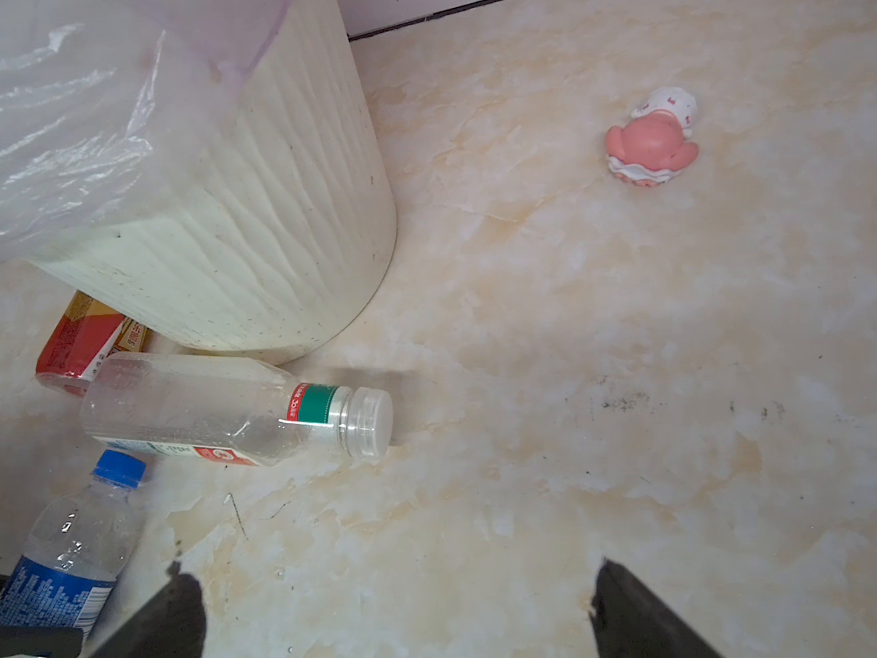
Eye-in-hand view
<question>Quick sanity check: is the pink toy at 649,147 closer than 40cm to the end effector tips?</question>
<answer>yes</answer>
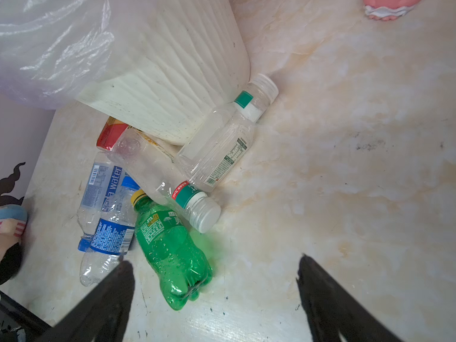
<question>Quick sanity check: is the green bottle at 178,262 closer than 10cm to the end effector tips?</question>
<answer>no</answer>
